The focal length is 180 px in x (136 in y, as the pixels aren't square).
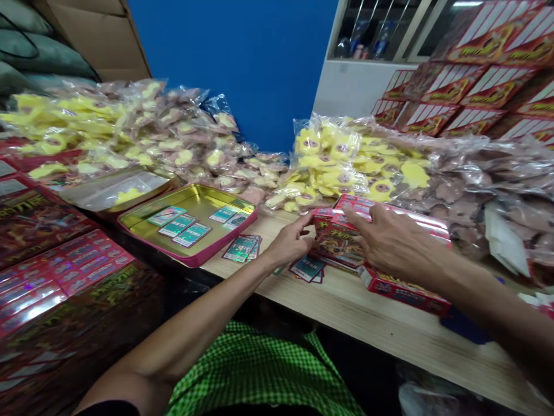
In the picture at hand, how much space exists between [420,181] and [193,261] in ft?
2.13

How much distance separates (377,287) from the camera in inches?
10.83

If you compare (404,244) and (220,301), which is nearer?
(404,244)

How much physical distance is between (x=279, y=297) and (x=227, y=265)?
140 mm

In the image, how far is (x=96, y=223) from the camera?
416 millimetres

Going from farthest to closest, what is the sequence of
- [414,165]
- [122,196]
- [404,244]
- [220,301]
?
[414,165]
[122,196]
[220,301]
[404,244]

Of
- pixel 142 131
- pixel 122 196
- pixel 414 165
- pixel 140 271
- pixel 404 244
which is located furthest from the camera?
pixel 142 131

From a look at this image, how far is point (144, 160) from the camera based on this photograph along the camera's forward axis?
0.60m

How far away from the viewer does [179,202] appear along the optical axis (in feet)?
1.90

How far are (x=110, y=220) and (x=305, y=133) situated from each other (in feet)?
1.93

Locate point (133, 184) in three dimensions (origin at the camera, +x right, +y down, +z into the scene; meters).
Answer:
(-0.390, -0.084, 0.489)

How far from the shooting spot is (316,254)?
417 mm

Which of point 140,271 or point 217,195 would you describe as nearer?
point 140,271

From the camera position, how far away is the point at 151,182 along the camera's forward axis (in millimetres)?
558

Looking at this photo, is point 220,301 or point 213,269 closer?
point 220,301

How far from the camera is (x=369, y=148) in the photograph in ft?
1.80

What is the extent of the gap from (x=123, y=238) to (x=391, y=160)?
0.82 meters

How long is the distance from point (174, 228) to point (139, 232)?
0.09 meters

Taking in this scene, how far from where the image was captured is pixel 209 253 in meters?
0.40

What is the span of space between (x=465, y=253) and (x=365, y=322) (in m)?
0.41

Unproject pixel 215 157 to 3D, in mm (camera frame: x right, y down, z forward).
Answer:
(-209, -225, 613)

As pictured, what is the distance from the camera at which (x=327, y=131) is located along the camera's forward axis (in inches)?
19.65

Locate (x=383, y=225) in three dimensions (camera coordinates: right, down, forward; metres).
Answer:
(0.141, 0.031, 0.242)
